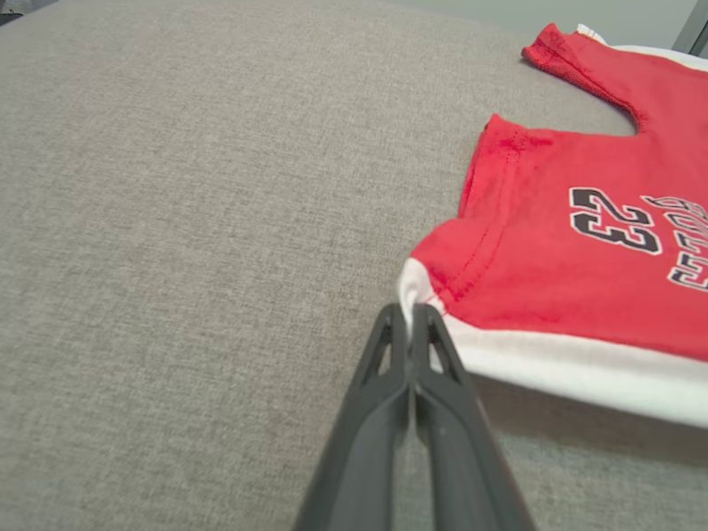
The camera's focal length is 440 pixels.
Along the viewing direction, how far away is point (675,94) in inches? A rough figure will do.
Around 9 in
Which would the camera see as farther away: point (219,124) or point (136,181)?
Point (219,124)
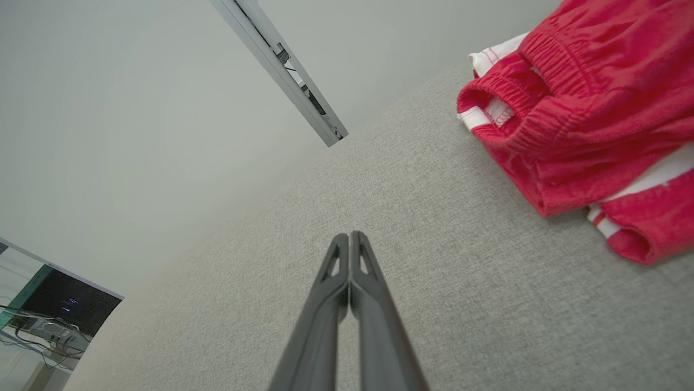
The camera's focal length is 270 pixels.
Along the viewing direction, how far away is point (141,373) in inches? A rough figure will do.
Around 12 in
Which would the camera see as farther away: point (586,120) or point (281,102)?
Point (281,102)
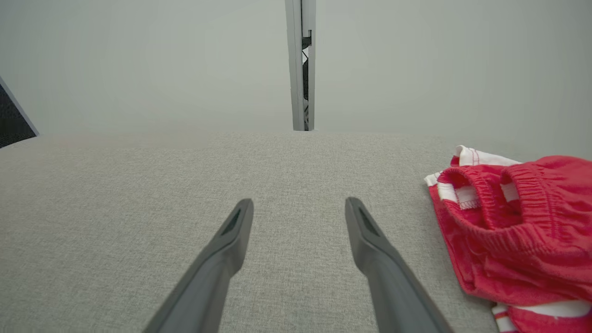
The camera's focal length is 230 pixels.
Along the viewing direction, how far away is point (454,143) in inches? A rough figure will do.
Around 14 in
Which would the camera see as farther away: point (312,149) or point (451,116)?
Point (451,116)
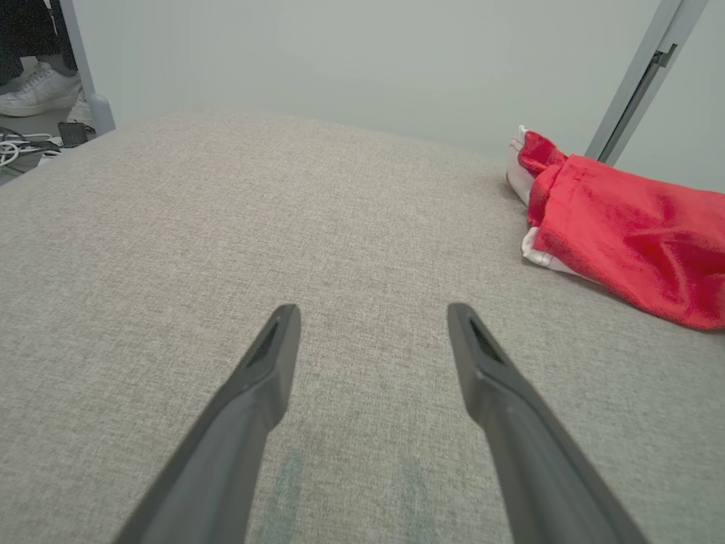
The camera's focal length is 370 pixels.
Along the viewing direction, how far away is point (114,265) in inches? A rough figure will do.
Around 8 in
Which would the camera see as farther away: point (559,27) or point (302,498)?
Point (559,27)
